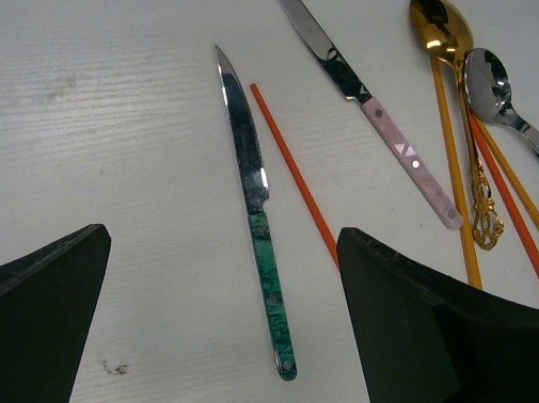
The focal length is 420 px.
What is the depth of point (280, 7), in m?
0.300
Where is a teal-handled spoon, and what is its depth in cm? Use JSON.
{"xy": [491, 85], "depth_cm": 29.4}
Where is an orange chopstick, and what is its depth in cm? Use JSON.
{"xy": [294, 173], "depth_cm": 29.3}
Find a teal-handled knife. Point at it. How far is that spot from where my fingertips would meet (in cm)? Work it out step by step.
Where the fingertips would meet: at (222, 235), depth ≈ 14.9 cm
Teal-handled knife: at (260, 219), depth ≈ 28.4 cm
Forward = object depth - fingertip depth = 28.4 - 14.9 = 13.5 cm
Right of the fingertips ≈ 2.1 cm
Down from the fingertips ≈ 0.4 cm
Distance = sqrt(forward^2 + right^2 + down^2) = sqrt(13.5^2 + 2.1^2 + 0.4^2) = 13.7 cm
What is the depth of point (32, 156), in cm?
27.1
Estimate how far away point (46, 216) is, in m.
0.270
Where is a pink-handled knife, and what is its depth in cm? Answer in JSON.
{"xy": [367, 105], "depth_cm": 30.1}
